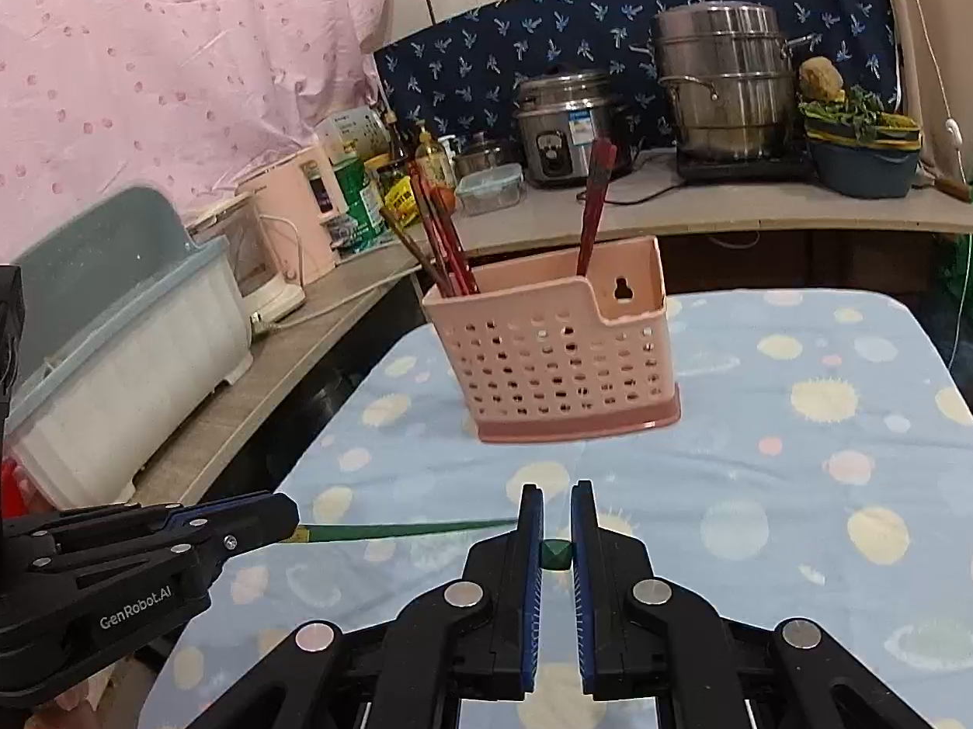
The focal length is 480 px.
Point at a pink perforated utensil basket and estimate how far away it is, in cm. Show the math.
Location: (554, 355)
Endpoints: (450, 363), (668, 329)
Size in pixels = √((668 - 450)² + (363 - 329)²) = 221 px
Actual size ≈ 18.1 cm
Depth = focal length · actual size / size in pixels = 480 · 18.1 / 221 = 39.3 cm
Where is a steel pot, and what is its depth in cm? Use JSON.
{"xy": [566, 113], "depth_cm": 90.7}
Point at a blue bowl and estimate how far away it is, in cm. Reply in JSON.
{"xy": [860, 172], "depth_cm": 66.0}
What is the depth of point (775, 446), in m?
0.349
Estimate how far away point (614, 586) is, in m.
0.080
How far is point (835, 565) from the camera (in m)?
0.253
